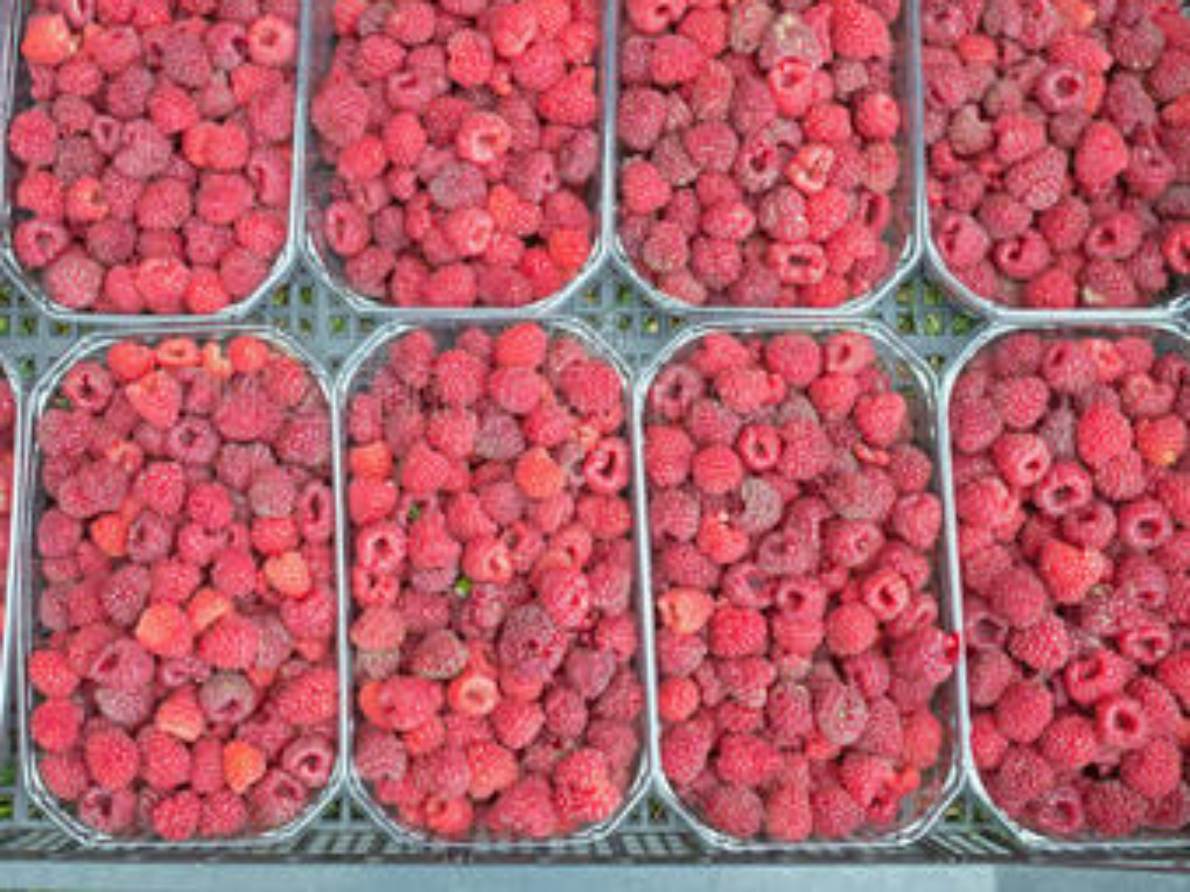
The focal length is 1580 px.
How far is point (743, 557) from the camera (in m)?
0.55
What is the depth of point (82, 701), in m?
0.55
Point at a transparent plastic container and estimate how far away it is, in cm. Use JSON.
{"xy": [348, 606], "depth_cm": 55.0}
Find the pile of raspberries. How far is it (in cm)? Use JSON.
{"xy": [495, 585], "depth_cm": 54.2}
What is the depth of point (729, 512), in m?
0.55
